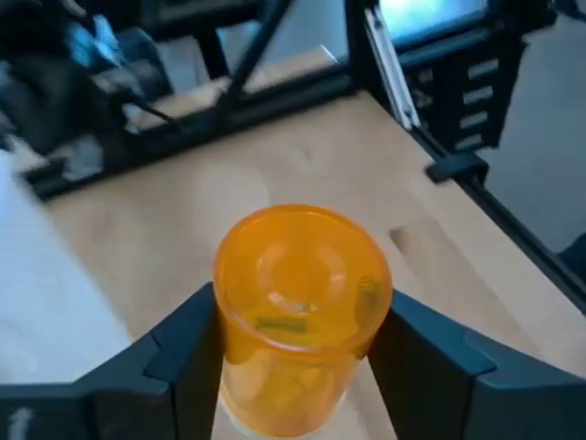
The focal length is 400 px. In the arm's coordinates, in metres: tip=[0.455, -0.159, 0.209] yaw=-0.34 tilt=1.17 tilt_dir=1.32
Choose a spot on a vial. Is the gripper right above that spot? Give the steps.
Vial: at (304, 304)
Going straight down, the gripper lands at: (288, 292)
Offset right in the picture ≈ 0.005 m
Offset up in the picture ≈ -0.013 m
Picture right, in the arm's axes = (cos(yaw), sin(yaw)) = (cos(-0.34), sin(-0.34)) = (0.943, -0.333)
Picture up, in the arm's axes = (-sin(yaw), cos(yaw)) = (0.333, 0.943)
Move = offset right × picture right + offset up × picture up = 0.005 × (0.943, -0.333) + (-0.013) × (0.333, 0.943) = (0.000, -0.014) m
Goal = tip + move = (0.455, -0.159) + (0.000, -0.014) = (0.455, -0.173) m
Distance to move = √(0.000² + (-0.014)²) = 0.014 m
Lined up (within 0.02 m)? 0.014 < 0.02, so yes
